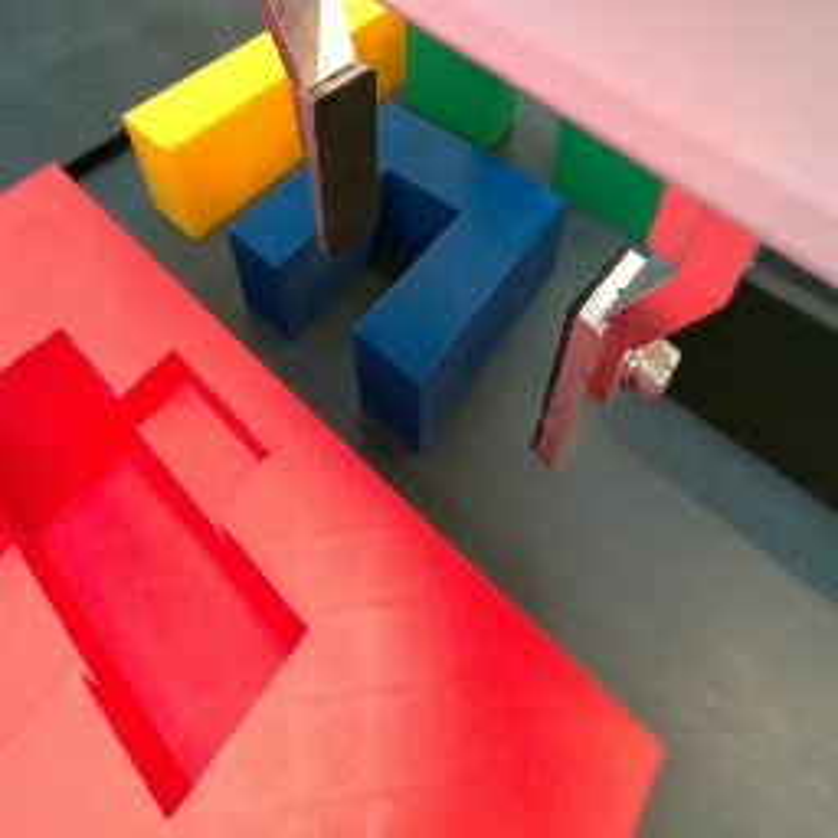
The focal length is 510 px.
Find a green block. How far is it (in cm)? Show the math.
Pixel: (443, 86)
Opposite edges: (408, 64), (508, 126)
Size in the image = √((508 - 408)² + (126 - 64)²) = 118 px
Physical size ≈ 6.3 cm
Distance = focal length · physical size / size in the image = 510 · 6.3 / 118 = 27.2 cm
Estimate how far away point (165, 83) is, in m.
0.295
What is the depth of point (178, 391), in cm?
14.6
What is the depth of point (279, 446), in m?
0.125
